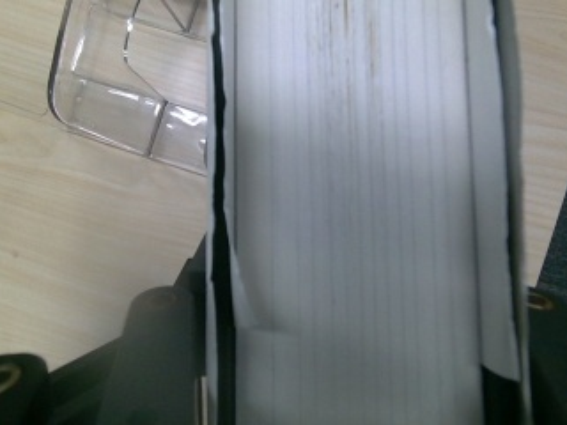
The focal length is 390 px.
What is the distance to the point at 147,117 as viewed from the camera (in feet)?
0.996

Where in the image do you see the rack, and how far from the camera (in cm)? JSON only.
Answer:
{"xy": [126, 98], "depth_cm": 30.5}

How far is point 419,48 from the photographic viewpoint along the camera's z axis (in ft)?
0.211

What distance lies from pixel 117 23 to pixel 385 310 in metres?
0.328

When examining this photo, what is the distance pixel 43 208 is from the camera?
313 millimetres

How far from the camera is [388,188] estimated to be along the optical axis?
65 millimetres

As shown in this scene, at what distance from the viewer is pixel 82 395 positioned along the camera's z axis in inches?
2.44

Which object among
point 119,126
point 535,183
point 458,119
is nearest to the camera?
point 458,119

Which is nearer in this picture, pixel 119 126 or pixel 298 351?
pixel 298 351

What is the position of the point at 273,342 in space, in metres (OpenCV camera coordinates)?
(-0.002, 0.022, 0.067)

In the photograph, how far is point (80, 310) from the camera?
310 millimetres

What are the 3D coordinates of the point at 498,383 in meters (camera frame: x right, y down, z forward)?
(0.035, 0.028, 0.061)

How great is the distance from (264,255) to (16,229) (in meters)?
0.328

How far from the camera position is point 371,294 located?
6.5 cm

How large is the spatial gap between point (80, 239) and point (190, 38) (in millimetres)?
182

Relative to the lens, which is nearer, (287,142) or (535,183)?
(287,142)

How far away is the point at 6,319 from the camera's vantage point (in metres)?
0.316

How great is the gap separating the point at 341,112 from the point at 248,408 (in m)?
0.054
